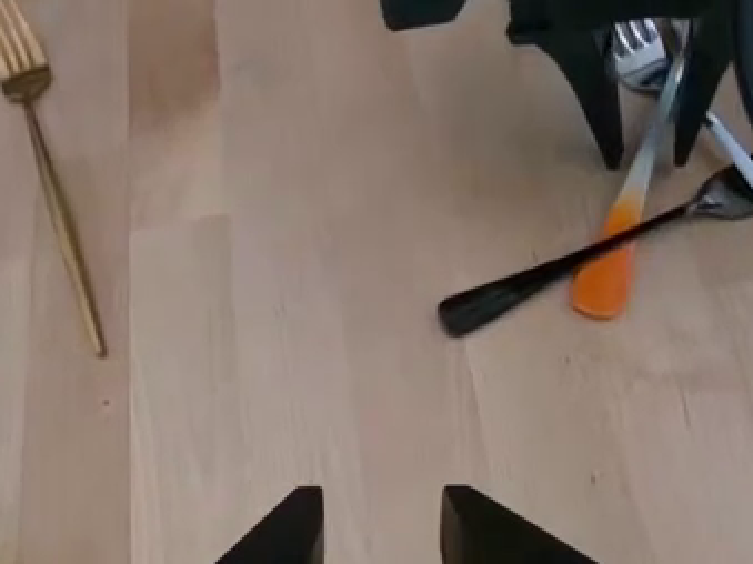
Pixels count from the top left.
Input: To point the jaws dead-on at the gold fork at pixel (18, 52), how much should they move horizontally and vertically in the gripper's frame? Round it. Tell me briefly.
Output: Move 0.17 meters left and 0.09 meters up.
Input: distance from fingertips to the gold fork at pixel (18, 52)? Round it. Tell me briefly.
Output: That's about 0.38 meters.
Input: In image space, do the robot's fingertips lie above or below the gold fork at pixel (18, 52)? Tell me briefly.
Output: The robot's fingertips appear below the gold fork at pixel (18, 52) in the frame.
